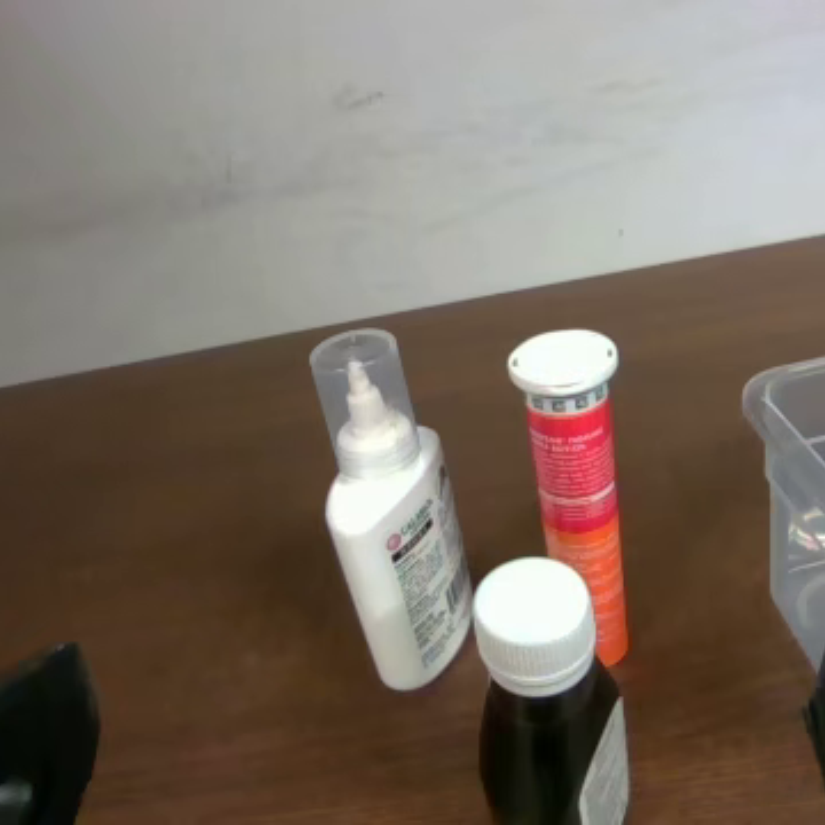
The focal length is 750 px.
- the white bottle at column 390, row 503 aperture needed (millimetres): 47
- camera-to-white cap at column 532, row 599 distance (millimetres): 183
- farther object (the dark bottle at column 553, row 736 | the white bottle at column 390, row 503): white bottle
